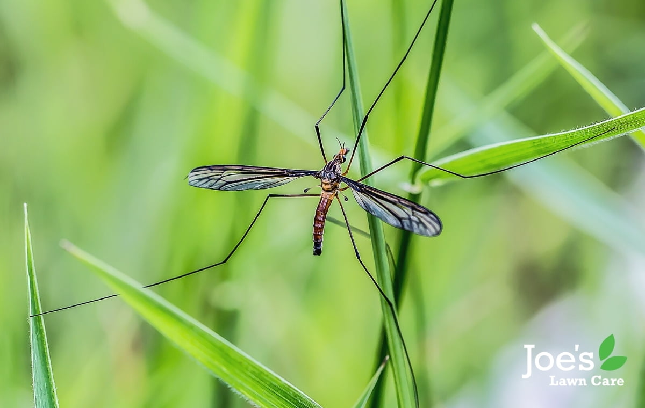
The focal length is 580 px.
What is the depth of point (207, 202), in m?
0.094
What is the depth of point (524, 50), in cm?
11.8
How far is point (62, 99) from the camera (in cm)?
11.2
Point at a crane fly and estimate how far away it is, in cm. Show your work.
Location: (329, 192)
Opposite edges: (193, 169), (439, 221)
Apparent span = √((439 - 193)² + (221 - 169)²) = 251 px
Physical span ≈ 3.7 cm
Distance from the camera = focal length · physical span / apparent span = 580 · 3.7 / 251 = 8.5 cm
